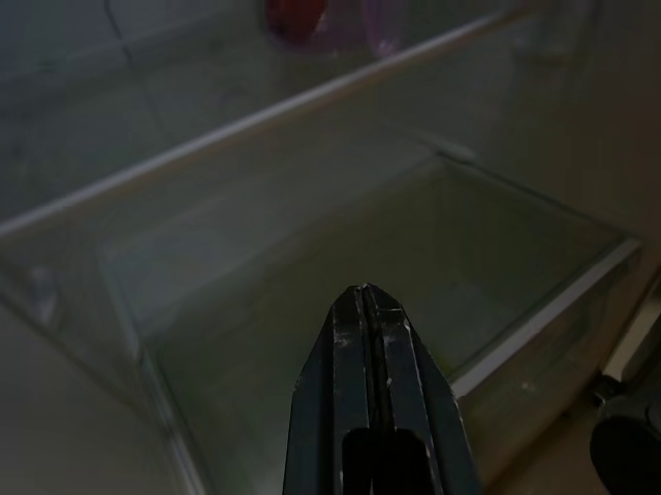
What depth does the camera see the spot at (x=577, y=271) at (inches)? The depth is 15.8 inches.
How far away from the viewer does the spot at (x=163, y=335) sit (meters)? The camera is 0.421 meters from the spot at (x=163, y=335).
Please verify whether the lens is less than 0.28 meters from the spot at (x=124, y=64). no
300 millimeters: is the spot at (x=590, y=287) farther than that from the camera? yes
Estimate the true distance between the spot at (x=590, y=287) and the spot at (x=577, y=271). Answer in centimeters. About 2.5 centimeters.
